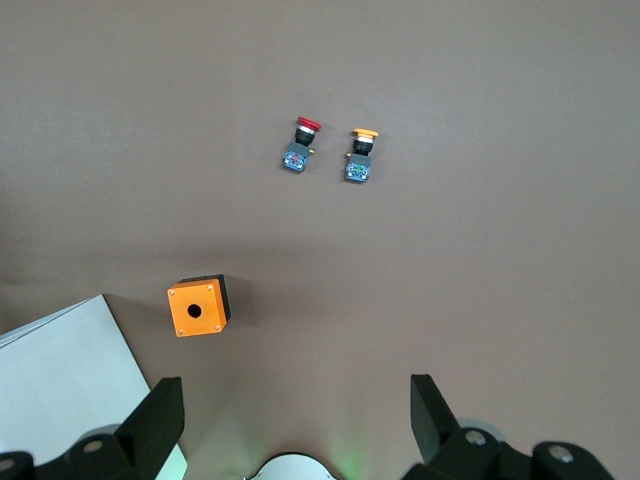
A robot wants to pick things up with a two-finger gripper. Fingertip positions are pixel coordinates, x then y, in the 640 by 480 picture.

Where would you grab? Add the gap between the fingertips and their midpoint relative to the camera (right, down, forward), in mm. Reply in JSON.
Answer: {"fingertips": [[343, 152], [376, 159]], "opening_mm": 52, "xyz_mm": [58, -132, 600]}

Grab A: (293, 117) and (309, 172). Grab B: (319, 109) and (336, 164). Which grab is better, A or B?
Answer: A

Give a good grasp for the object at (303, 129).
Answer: [[286, 138], [320, 153]]

